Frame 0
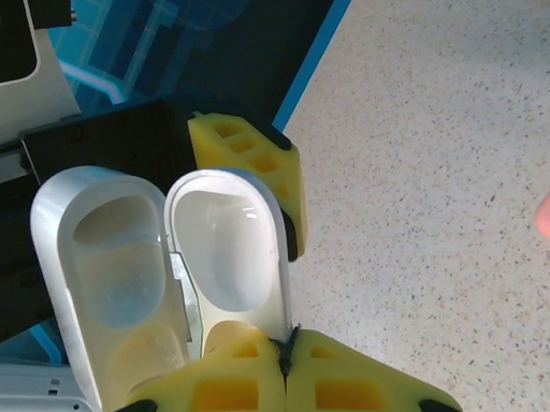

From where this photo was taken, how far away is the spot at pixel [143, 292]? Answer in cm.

8.3 centimetres.

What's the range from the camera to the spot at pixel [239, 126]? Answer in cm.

Depth: 15.1 centimetres.

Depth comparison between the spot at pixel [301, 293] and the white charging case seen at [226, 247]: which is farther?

The spot at pixel [301, 293] is further.

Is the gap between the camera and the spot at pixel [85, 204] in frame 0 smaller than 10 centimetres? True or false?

True

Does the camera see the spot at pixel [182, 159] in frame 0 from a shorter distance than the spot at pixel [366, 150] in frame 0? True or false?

True

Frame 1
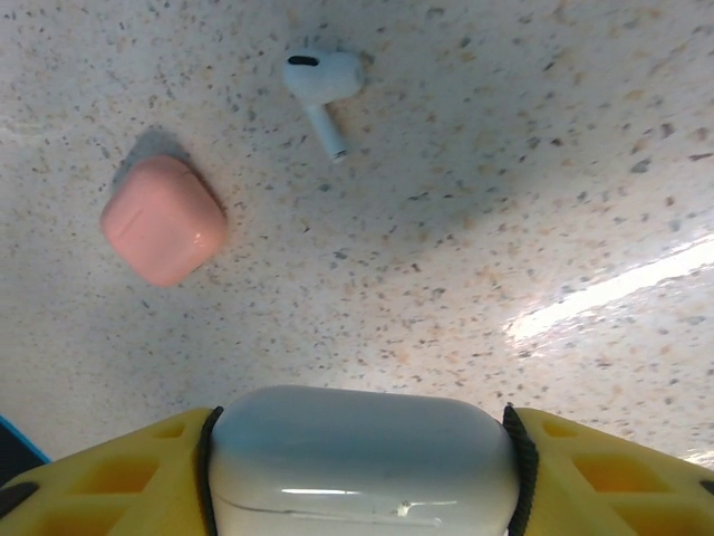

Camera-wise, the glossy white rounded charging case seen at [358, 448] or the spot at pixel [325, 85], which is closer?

The glossy white rounded charging case seen at [358, 448] is closer to the camera.

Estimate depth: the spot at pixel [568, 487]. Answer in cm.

Somewhere near 6.2 centimetres.

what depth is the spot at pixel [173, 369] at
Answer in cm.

26.2 centimetres or so.

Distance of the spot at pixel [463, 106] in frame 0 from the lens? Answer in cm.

About 37.9 centimetres.

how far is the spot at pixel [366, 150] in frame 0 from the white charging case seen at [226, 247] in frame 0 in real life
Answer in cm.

I'd say 42.3 centimetres.

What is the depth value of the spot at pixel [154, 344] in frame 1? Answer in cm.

It's roughly 25.7 centimetres from the lens.

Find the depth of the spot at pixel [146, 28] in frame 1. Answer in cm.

Somewhere near 15.0 centimetres.

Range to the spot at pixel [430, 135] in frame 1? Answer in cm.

It's 12.8 centimetres away.

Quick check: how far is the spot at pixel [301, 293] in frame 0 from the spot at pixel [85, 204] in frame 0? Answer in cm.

Estimated: 43.8 centimetres.

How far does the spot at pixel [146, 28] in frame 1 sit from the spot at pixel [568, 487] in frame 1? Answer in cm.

Around 17.8 centimetres, point to point.

